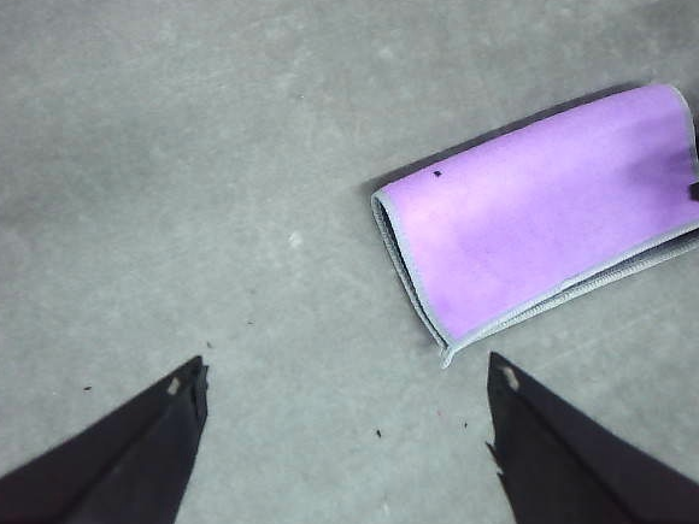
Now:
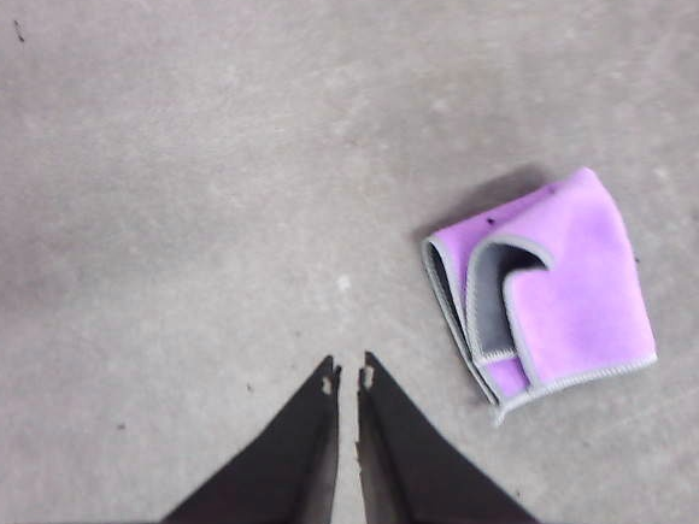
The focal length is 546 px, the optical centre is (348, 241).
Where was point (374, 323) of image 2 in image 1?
[326, 276]
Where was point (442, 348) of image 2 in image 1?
[393, 296]
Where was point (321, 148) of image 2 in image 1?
[265, 105]
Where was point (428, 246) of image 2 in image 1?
[376, 201]
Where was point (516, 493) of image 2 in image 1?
[464, 423]
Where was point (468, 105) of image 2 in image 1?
[414, 51]
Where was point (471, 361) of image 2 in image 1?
[421, 309]
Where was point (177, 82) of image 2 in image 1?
[111, 42]
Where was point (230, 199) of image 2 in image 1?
[176, 162]
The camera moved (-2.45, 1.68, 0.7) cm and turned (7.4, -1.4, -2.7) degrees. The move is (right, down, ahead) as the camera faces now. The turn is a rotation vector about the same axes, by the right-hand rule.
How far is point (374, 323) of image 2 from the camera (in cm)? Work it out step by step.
In image 1: (326, 276)
Lens distortion: small
Corrected for the turn = (326, 276) rotated by (-7.4, 1.4, 2.7) degrees = (336, 347)
Disparity in x = 336 - 374 = -38 px
Pixels from centre = 336 - 348 = -12 px
Depth = (focal length × move right - pixels from centre × move ahead) / disparity = (546 × (-2.45) - (-12) × 0.7) / (-38) = (-1337.7 - (-8.4)) / (-38) = -1329.3 / (-38) = 35.0 cm
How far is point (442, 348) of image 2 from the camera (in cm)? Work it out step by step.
In image 1: (393, 296)
Lens distortion: small
Corrected for the turn = (393, 296) rotated by (-7.4, 1.4, 2.7) degrees = (403, 371)
Disparity in x = 403 - 442 = -39 px
Pixels from centre = 403 - 348 = 55 px
Depth = (focal length × move right - pixels from centre × move ahead) / disparity = (546 × (-2.45) - 55 × 0.7) / (-39) = (-1337.7 - 38.5) / (-39) = -1376.2 / (-39) = 35.3 cm
